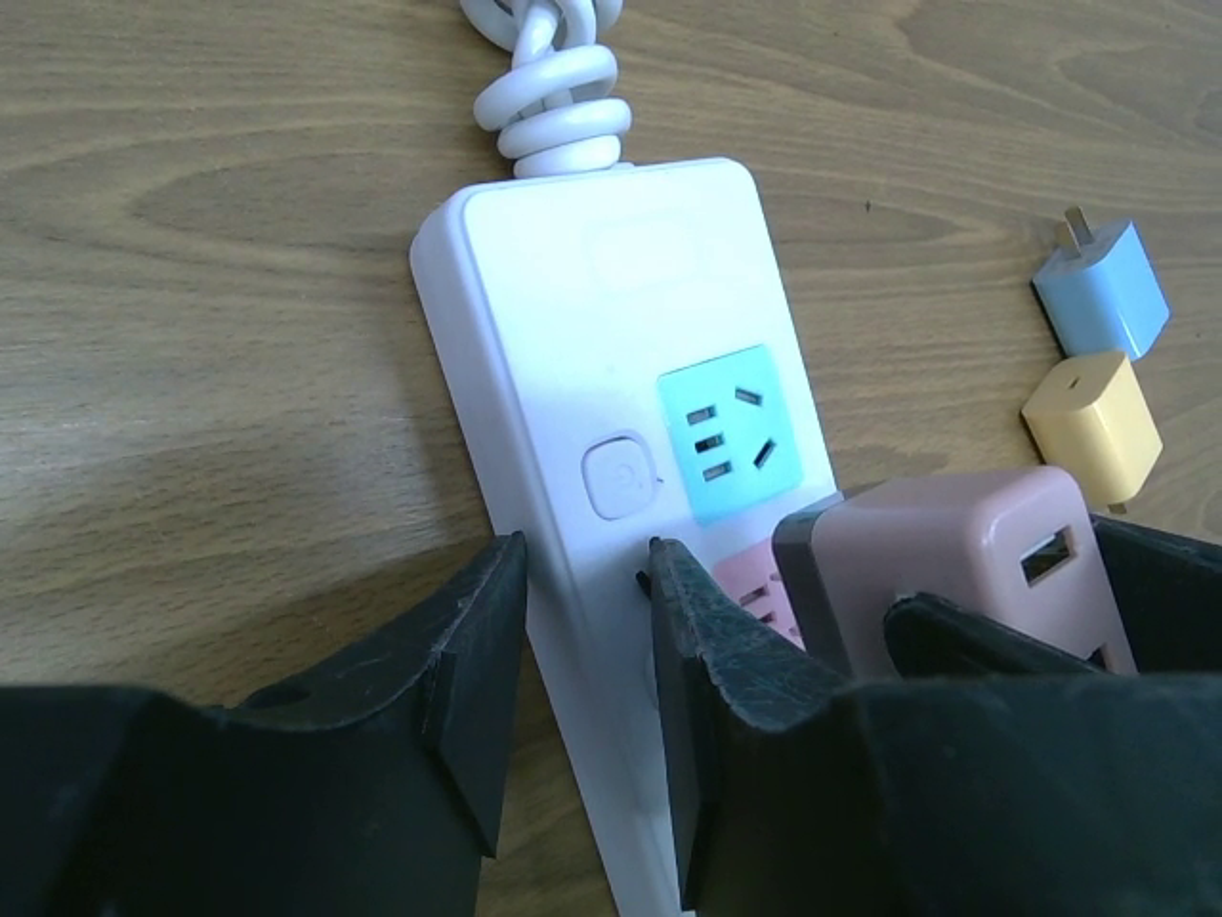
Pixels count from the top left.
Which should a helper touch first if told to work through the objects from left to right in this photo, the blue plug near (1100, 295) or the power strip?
the power strip
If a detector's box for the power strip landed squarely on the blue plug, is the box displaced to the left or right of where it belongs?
right
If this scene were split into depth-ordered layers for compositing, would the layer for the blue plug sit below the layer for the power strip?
yes
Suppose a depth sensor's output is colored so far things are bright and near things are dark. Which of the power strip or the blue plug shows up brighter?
the blue plug
